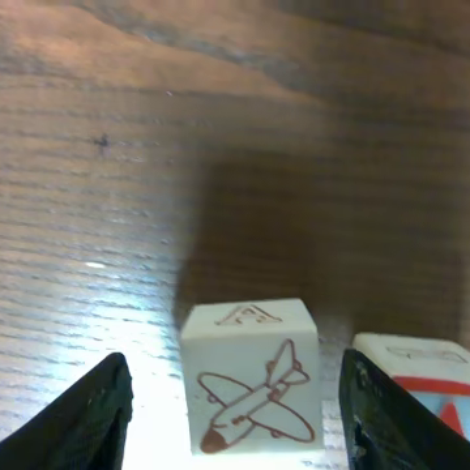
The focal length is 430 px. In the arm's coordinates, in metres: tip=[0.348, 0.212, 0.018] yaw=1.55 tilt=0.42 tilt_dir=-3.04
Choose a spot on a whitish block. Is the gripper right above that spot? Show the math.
Whitish block: pixel (247, 393)
Where the gripper would land: (226, 388)
Error right in the image ≈ 0.004 m
Error up in the image ≈ -0.001 m
Image right, in the arm's axes = (cos(yaw), sin(yaw)) = (cos(1.55), sin(1.55)) = (0.021, 1.000)
Image up, in the arm's axes = (-sin(yaw), cos(yaw)) = (-1.000, 0.021)
Move = error right * image right + error up * image up = 0.004 * (0.021, 1.000) + (-0.001) * (-1.000, 0.021) = (0.001, 0.004) m
Target = tip + move = (0.348, 0.212) + (0.001, 0.004) = (0.349, 0.216) m
Length of the move = sqrt(0.001^2 + 0.004^2) = 0.004 m
Lined up (within 0.02 m)? 0.004 < 0.02, so yes
